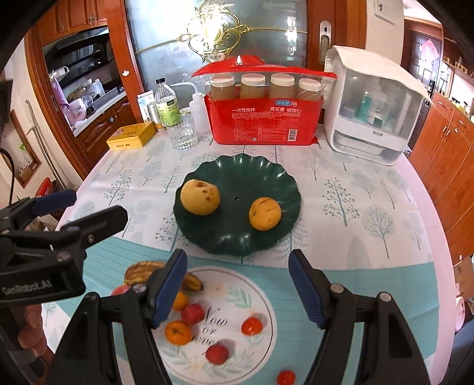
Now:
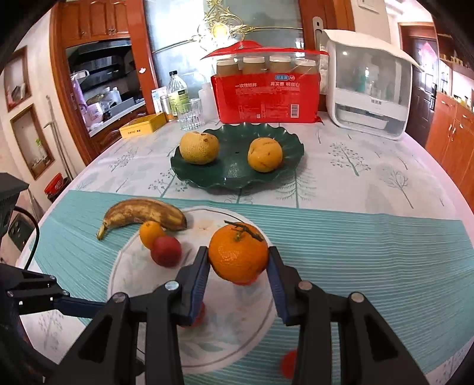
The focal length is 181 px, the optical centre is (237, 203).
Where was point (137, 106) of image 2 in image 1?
[121, 96]
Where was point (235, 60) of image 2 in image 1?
[233, 80]
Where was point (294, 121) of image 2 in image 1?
[290, 144]
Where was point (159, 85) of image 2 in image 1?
[144, 87]
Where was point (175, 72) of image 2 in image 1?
[163, 79]
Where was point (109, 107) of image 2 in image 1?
[92, 101]
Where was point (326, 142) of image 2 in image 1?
[321, 178]
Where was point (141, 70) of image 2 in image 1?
[125, 73]
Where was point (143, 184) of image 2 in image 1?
[148, 231]
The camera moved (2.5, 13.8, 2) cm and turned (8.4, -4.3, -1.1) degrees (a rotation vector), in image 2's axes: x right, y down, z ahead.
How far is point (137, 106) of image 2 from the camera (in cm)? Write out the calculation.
In image 1: (121, 96)
Lens distortion: too large to triangulate
Depth ~ 142.0 cm
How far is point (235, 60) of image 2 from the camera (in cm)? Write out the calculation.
In image 1: (233, 80)
Lens distortion: too large to triangulate
Depth ~ 35.3 cm
